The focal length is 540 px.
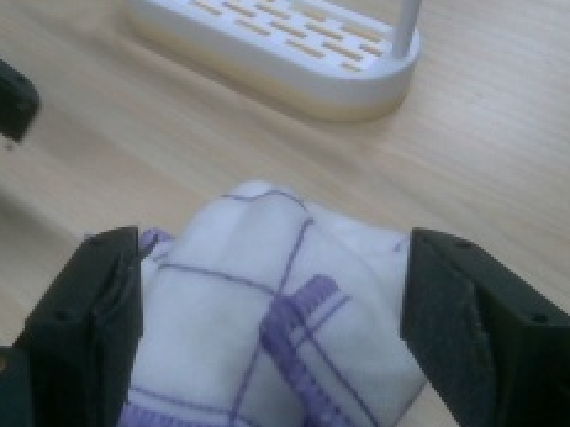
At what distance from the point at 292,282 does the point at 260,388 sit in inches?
1.18

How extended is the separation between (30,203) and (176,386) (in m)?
0.125

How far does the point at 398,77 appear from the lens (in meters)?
0.245

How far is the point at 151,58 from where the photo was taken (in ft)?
0.919

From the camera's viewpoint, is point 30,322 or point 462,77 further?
point 462,77

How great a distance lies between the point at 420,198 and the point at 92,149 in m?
0.145

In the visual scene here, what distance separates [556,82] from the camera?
0.924ft

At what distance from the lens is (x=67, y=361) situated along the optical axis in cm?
6.4

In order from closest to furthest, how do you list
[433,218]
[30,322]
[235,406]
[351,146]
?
[30,322]
[235,406]
[433,218]
[351,146]

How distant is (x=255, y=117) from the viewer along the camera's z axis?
0.839 ft

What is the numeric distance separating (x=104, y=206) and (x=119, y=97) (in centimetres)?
6.9

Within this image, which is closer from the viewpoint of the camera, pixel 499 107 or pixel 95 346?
pixel 95 346

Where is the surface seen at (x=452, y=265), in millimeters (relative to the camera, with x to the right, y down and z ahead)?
(27, 8, 89)

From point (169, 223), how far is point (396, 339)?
0.111 m

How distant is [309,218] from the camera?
0.173 metres

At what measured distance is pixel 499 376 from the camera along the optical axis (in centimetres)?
7.7

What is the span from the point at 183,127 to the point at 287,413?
0.504 ft

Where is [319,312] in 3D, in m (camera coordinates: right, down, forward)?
(0.008, 0.024, 0.130)

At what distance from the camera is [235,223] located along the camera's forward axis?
17.0cm

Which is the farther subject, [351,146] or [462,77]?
[462,77]

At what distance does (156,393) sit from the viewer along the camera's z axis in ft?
0.432

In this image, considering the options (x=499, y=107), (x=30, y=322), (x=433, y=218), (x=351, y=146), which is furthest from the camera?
(x=499, y=107)

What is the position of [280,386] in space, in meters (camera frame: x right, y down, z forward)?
(-0.001, 0.045, 0.138)
